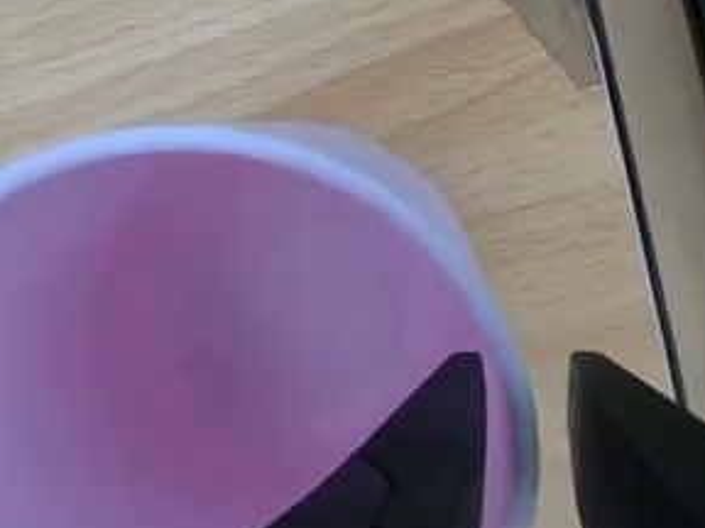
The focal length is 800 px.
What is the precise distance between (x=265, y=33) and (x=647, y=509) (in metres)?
0.139

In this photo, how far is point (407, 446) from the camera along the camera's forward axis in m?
0.075

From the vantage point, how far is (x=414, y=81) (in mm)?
181

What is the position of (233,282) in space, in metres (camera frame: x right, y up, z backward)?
(-0.025, -0.004, -0.176)

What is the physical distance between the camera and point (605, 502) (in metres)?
0.083

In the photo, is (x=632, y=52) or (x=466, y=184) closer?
(x=466, y=184)

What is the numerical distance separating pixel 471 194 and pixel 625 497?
4.57 inches

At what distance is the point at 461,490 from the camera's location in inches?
2.67

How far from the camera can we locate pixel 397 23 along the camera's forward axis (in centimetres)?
17.8

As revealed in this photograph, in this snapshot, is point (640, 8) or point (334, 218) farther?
point (640, 8)

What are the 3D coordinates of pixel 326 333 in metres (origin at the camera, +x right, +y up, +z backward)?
(-0.005, -0.016, -0.180)

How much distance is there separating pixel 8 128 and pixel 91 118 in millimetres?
19

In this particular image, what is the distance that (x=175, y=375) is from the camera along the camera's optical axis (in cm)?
16.8

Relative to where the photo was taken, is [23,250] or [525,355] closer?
[23,250]

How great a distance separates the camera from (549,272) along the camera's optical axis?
0.189 meters

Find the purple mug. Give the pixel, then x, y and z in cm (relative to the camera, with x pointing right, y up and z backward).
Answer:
(148, 353), at (-4.0, -1.8, -16.4)

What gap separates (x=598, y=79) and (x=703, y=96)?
0.056 m

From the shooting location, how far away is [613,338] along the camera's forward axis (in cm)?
19.2
